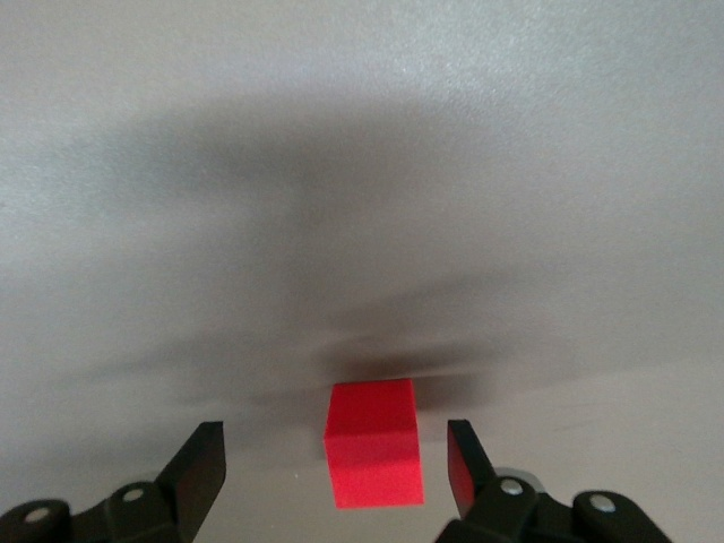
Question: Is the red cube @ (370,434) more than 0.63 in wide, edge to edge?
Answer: Yes.

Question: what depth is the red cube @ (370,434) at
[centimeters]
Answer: 16.2 cm.

